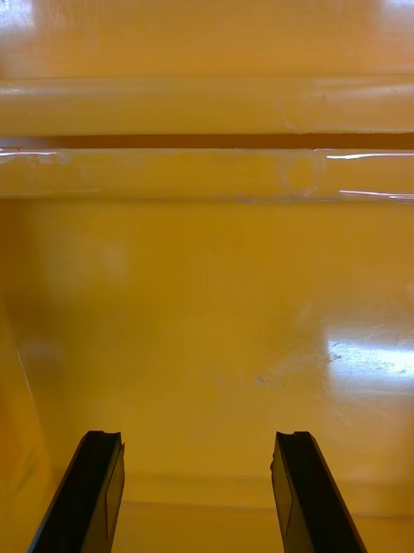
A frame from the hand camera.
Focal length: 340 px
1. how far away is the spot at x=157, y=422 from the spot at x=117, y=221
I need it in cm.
about 15 centimeters
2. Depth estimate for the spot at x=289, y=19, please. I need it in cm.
about 14 centimeters
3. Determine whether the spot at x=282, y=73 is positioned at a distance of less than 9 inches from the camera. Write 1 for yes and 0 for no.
1
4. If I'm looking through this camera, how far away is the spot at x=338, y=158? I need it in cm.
about 10 centimeters
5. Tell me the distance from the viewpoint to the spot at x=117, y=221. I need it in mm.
about 178 millimeters
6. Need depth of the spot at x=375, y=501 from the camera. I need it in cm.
about 26 centimeters
